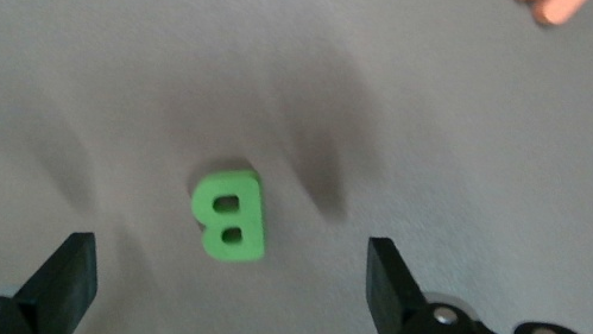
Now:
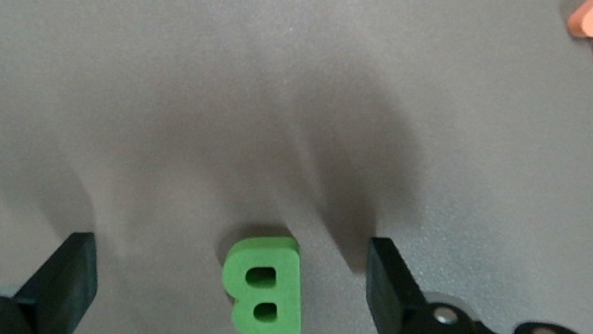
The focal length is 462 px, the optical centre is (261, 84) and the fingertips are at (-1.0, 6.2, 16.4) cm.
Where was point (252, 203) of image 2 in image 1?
[218, 143]
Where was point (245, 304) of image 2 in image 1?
[213, 230]
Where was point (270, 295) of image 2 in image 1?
[235, 220]
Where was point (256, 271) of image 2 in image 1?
[221, 199]
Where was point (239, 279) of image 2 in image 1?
[207, 208]
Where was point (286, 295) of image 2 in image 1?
[250, 220]
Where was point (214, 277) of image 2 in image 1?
[184, 207]
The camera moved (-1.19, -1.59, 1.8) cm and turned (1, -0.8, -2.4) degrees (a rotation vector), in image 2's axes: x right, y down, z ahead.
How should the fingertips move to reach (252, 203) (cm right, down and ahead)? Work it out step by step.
In image 1: (218, 143)
Lens distortion: small
Without the rotation = (218, 143) rotated by (-1, 0.8, 2.4) degrees = (222, 149)
Disparity in y = 149 - 203 = -54 px
Pixels from centre = 149 - 84 = 65 px
Depth = (focal length * move down - pixels from centre * move ahead) / disparity = (462 * (-1.59) - 65 * 1.8) / (-54) = (-734.58 - 117) / (-54) = -851.58 / (-54) = 15.8 cm
Right of the camera = (x - centre x) * depth / focal length = (252 - 261) * 15.8 / 462 = -0.3 cm
Down from the camera = (y - centre y) * depth / focal length = (203 - 84) * 15.8 / 462 = 4.1 cm
Offset = (right, down, depth) - fingertips = (-0.3, 4.1, 15.8) - (-1.0, 6.2, 16.4) = (0.7, -2.1, -0.6) cm
If I closed now, would that point be between the fingertips? no
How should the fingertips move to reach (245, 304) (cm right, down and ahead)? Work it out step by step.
In image 1: (213, 230)
Lens distortion: small
Without the rotation = (213, 230) rotated by (-1, 0.8, 2.4) degrees = (213, 237)
Disparity in y = 237 - 304 = -67 px
Pixels from centre = 237 - 84 = 153 px
Depth = (focal length * move down - pixels from centre * move ahead) / disparity = (462 * (-1.59) - 153 * 1.8) / (-67) = (-734.58 - 275.4) / (-67) = -1009.98 / (-67) = 15.1 cm
Right of the camera = (x - centre x) * depth / focal length = (245 - 261) * 15.1 / 462 = -0.5 cm
Down from the camera = (y - centre y) * depth / focal length = (304 - 84) * 15.1 / 462 = 7.2 cm
Offset = (right, down, depth) - fingertips = (-0.5, 7.2, 15.1) - (-1.0, 6.2, 16.4) = (0.5, 1.0, -1.3) cm
If I closed now, would that point be between the fingertips? yes
